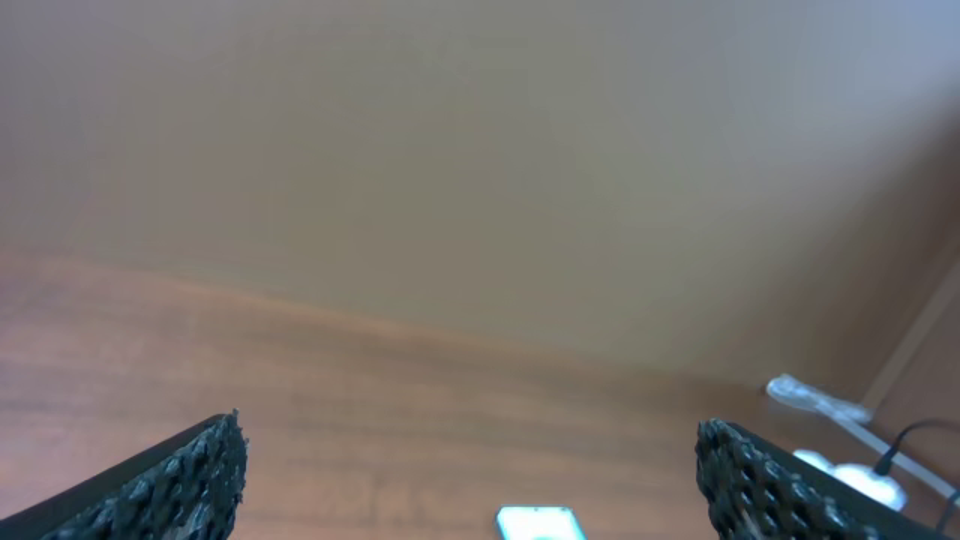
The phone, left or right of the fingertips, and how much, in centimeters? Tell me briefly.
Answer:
5.6 centimeters right.
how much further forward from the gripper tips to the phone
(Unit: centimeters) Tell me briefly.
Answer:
The phone: 20.0 centimeters.
